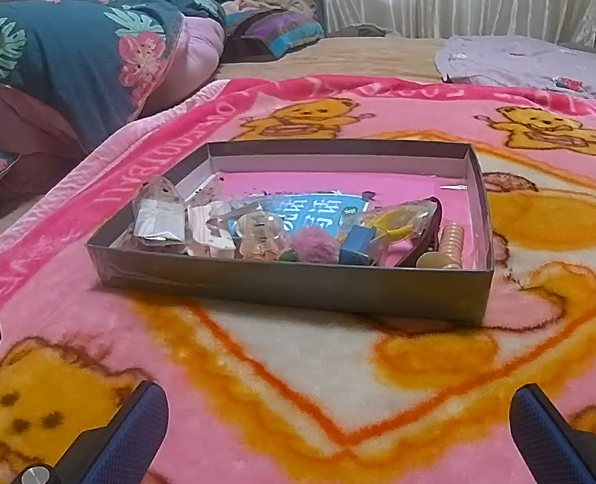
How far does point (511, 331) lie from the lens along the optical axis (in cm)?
23.3

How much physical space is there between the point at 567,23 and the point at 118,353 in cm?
301.9

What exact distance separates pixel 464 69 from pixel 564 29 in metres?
2.094

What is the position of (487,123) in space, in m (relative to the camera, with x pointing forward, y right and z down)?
(0.561, 0.272, -0.178)

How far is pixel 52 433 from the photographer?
0.199m

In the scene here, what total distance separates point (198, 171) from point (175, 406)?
31.6 centimetres

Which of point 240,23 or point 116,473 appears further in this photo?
point 240,23

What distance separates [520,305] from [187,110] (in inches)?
25.71

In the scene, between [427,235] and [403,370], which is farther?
[427,235]

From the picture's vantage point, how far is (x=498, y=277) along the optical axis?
11.09 inches

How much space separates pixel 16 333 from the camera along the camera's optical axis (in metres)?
0.285

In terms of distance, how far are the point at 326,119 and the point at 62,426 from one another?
542 millimetres

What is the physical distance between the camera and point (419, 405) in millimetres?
196

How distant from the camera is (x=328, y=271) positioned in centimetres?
24.9

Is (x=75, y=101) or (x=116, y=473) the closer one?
(x=116, y=473)

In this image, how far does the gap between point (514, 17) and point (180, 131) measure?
2.524 m

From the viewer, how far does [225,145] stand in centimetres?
48.5

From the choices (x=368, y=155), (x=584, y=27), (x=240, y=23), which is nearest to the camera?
(x=368, y=155)

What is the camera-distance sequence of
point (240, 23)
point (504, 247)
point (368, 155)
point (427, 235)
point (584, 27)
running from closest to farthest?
1. point (427, 235)
2. point (504, 247)
3. point (368, 155)
4. point (240, 23)
5. point (584, 27)

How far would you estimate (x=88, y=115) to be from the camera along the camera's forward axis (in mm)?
572

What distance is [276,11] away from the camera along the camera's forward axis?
146.9cm

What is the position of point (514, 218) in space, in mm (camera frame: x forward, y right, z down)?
(341, 191, -23)

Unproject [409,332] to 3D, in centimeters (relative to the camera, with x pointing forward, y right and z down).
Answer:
(24.5, 6.7, 5.4)
